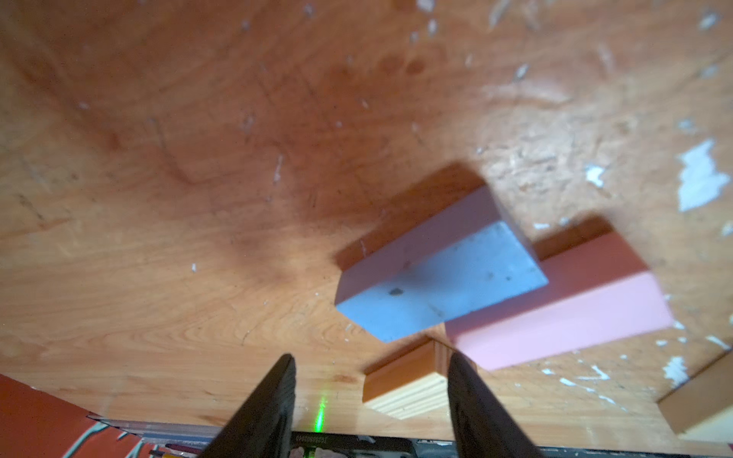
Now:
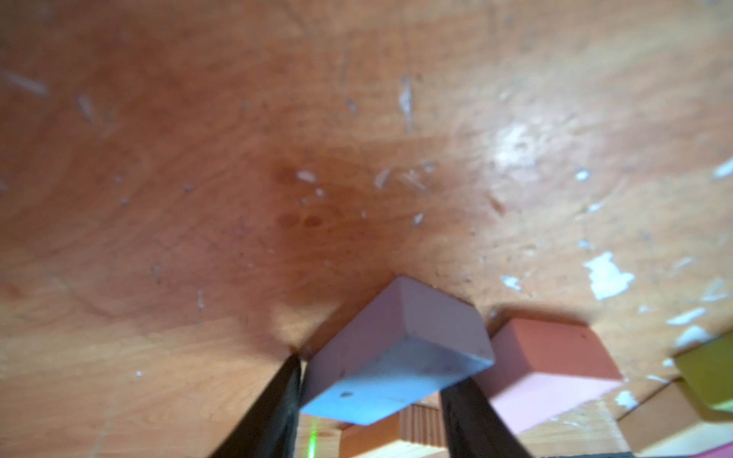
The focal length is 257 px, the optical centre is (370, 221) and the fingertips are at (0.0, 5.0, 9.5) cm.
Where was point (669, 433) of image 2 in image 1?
[724, 406]
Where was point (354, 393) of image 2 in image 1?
[404, 292]
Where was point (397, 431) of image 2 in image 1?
[433, 364]
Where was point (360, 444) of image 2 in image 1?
[388, 382]
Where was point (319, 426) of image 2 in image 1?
[343, 367]
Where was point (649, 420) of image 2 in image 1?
[701, 395]
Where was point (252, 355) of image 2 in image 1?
[307, 253]
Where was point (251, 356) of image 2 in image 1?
[306, 254]
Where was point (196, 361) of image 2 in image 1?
[251, 256]
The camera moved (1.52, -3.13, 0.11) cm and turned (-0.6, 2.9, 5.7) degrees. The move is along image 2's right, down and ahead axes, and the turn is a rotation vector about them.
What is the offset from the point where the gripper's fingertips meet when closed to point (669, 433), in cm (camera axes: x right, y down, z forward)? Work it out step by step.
In image 1: (724, 406)
Lens distortion: small
With the camera's turn undone = (724, 406) rotated by (0.6, -2.9, -5.7) degrees = (702, 357)
Disparity in y = 357 − 433 = -76 px
Pixels from centre = 357 − 221 = 136 px
Depth = (focal length × move down − pixels from centre × move ahead) / disparity = (257 × (-3.13) − 136 × 0.11) / (-76) = (-804.41 − 14.96) / (-76) = -819.37 / (-76) = 10.8 cm
Right of the camera ≈ 12.6 cm
Down from the camera ≈ 8.4 cm
From the fingertips = (right, down, depth) − fingertips = (12.6, 8.4, 10.8) − (0.0, 5.0, 9.5) = (12.6, 3.4, 1.3) cm
Between the fingers? no
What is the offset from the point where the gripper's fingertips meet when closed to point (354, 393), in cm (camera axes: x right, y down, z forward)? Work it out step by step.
In image 1: (404, 292)
Lens distortion: small
With the camera's turn undone = (404, 292) rotated by (0.6, -2.9, -5.7) degrees = (397, 286)
Disparity in y = 286 − 393 = -107 px
Pixels from centre = 286 − 221 = 65 px
Depth = (focal length × move down − pixels from centre × move ahead) / disparity = (257 × (-3.13) − 65 × 0.11) / (-107) = (-804.41 − 7.15) / (-107) = -811.56 / (-107) = 7.6 cm
Right of the camera ≈ -0.5 cm
Down from the camera ≈ 4.7 cm
From the fingertips = (right, down, depth) − fingertips = (-0.5, 4.7, 7.6) − (0.0, 5.0, 9.5) = (-0.5, -0.3, -1.9) cm
Between the fingers? maybe
